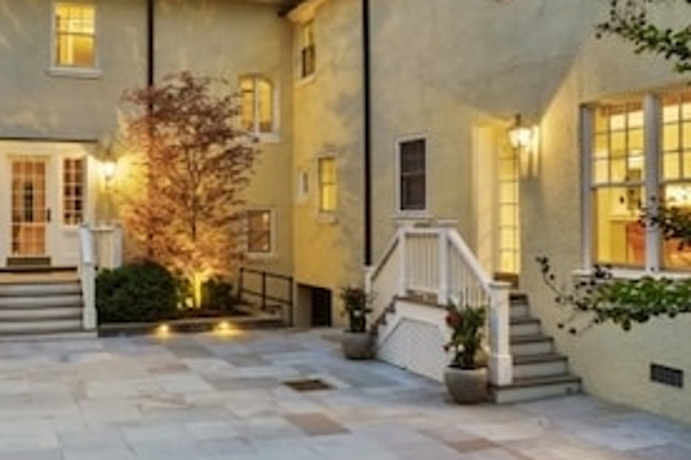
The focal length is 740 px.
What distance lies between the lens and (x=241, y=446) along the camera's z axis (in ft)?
19.2

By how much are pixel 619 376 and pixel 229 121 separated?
27.8 ft

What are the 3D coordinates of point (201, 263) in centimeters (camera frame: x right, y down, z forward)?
(-249, 57, 1240)

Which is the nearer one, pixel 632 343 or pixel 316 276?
pixel 632 343

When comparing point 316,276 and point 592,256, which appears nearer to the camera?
point 592,256

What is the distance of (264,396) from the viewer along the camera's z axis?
25.0ft

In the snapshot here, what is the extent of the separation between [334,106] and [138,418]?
7.83 m

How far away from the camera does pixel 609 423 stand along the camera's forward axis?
7.00 meters

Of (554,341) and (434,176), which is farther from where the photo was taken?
(434,176)

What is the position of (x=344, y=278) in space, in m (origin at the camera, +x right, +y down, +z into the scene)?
(-0.09, 0.83, 12.84)

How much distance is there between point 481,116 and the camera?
955 cm

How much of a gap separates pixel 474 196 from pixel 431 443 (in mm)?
4290

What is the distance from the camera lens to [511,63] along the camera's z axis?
9.06 metres

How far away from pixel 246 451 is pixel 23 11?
10054mm

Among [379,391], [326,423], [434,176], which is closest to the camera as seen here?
[326,423]

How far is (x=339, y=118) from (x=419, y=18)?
2.73 meters

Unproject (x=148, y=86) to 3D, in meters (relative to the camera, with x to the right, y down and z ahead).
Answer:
(-3.66, -2.66, 13.29)

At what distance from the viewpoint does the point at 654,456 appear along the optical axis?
19.9ft

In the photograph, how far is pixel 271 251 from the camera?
14506 millimetres

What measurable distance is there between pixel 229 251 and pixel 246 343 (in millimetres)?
2251

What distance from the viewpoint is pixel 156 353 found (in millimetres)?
9887

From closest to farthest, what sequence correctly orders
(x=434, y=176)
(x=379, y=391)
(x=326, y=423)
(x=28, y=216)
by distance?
(x=326, y=423) < (x=379, y=391) < (x=434, y=176) < (x=28, y=216)

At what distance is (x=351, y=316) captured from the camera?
1009 centimetres
